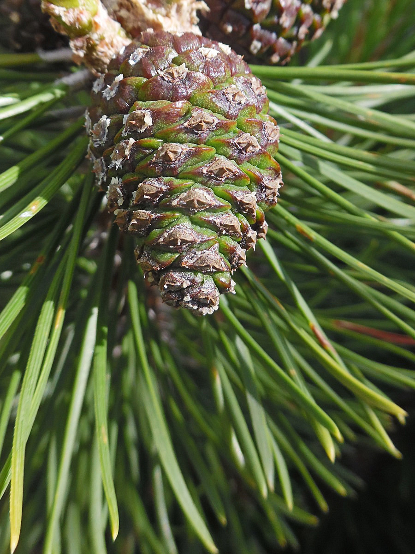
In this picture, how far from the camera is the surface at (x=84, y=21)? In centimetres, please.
10.6 centimetres, roughly.
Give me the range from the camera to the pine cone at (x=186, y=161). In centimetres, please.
About 9.9 centimetres from the camera.
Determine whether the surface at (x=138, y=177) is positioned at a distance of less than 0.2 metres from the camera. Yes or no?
yes
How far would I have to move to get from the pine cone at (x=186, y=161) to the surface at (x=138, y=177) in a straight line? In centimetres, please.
Estimated: 0.8 centimetres.
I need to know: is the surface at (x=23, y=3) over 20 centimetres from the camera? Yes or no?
no
